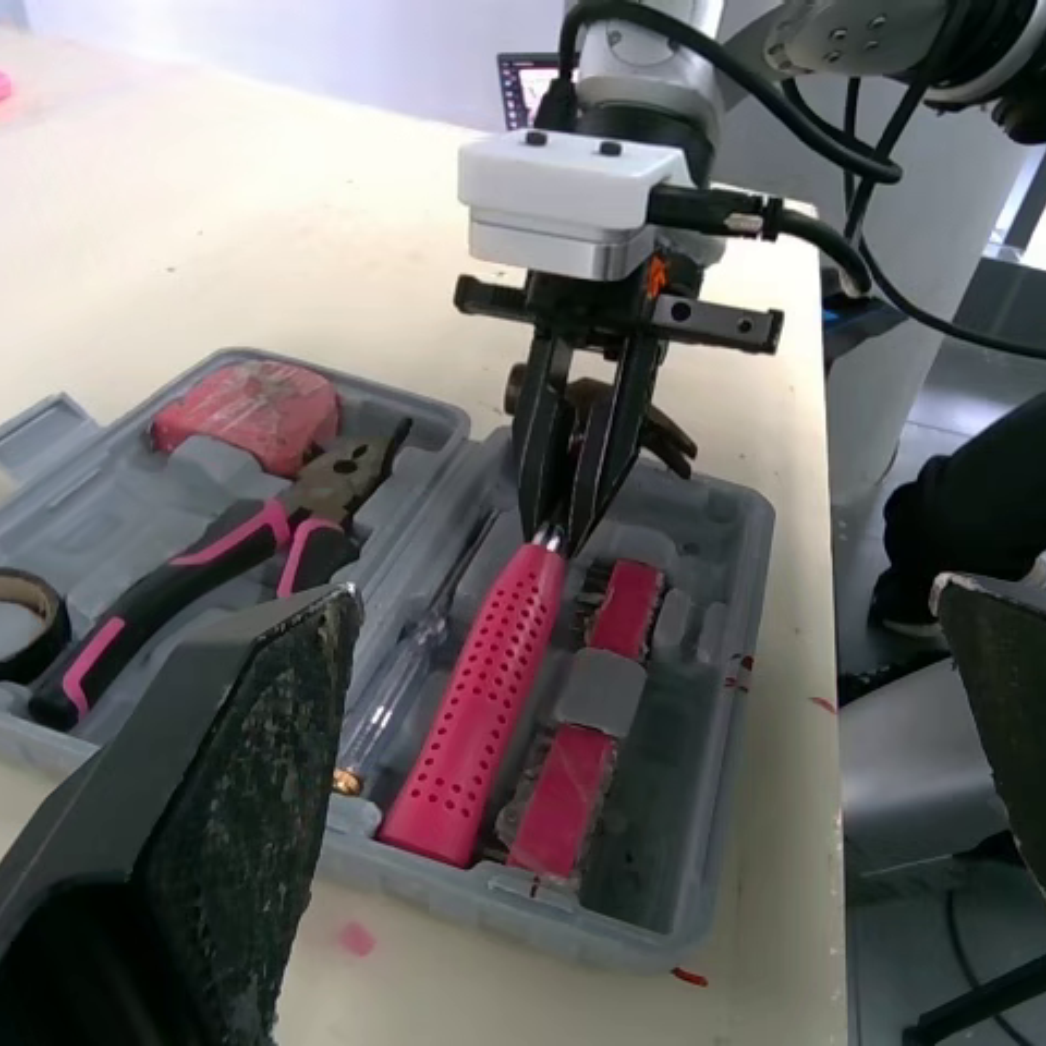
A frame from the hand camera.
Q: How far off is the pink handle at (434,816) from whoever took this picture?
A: ~205 millimetres
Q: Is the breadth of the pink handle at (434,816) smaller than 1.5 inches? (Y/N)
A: Y
